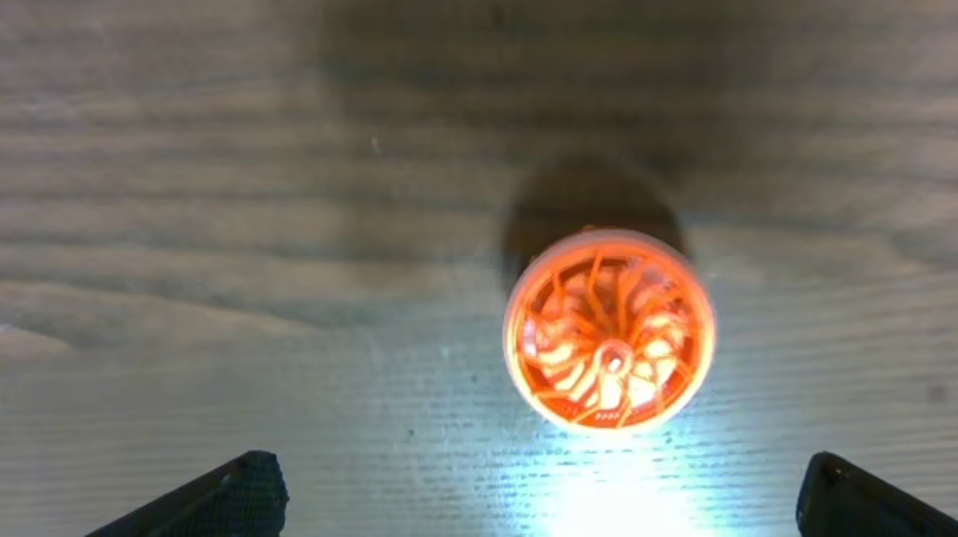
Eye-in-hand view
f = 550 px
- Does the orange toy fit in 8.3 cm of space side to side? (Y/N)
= Y
